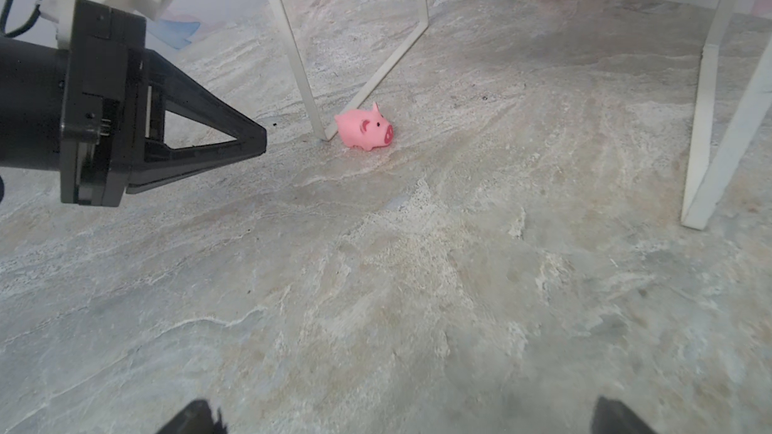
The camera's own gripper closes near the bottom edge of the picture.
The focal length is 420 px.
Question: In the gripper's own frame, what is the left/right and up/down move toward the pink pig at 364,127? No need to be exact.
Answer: left by 30 millimetres and down by 30 millimetres

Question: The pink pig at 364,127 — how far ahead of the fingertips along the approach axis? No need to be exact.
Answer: 265 millimetres

